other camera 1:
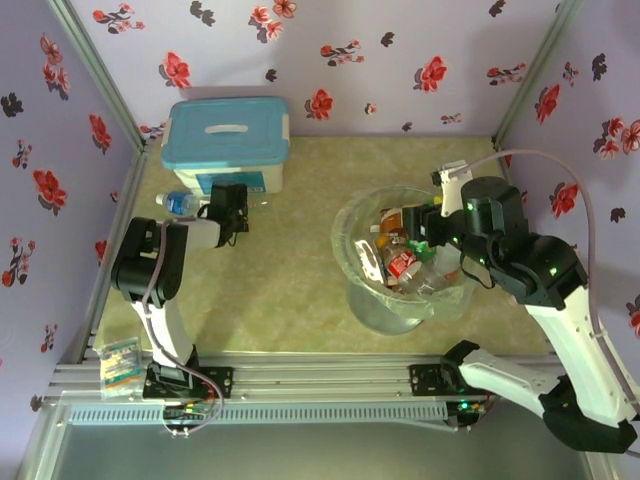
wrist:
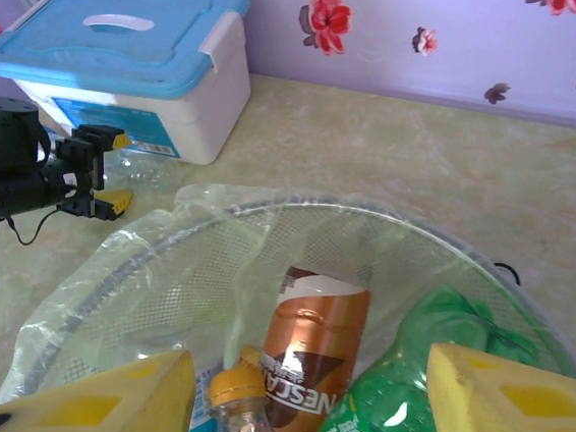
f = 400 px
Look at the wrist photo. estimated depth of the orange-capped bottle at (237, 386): 21.5 centimetres.
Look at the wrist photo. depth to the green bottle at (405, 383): 17.7 centimetres.
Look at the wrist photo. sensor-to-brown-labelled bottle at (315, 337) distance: 22.6 centimetres.
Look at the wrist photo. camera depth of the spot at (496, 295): 19.5 centimetres.
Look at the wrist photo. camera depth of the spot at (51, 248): 58.4 centimetres.
